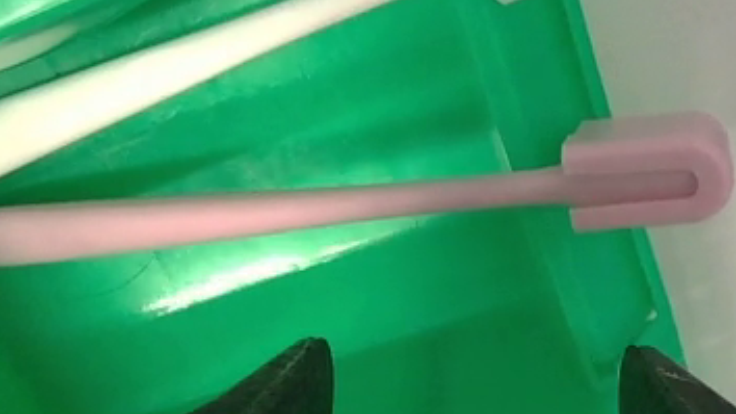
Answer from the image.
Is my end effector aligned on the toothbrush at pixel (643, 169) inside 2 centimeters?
no
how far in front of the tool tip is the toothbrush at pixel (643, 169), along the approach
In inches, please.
0.6 inches
